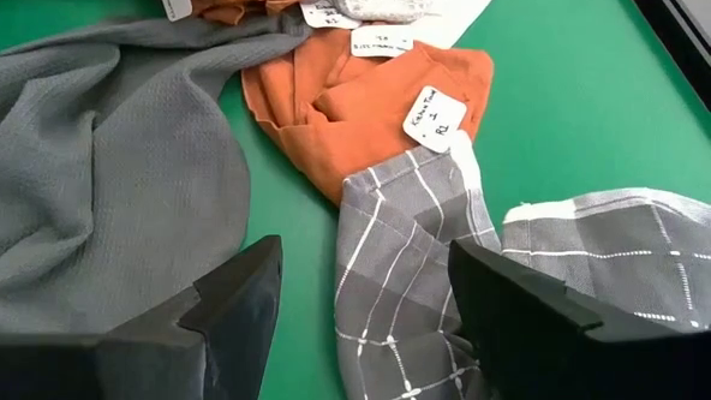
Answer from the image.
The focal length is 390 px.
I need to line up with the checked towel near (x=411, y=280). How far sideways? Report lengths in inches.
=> 1.5 to the right
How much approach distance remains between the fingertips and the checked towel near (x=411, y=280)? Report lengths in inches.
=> 4.4
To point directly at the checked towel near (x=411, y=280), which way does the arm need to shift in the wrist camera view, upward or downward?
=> down
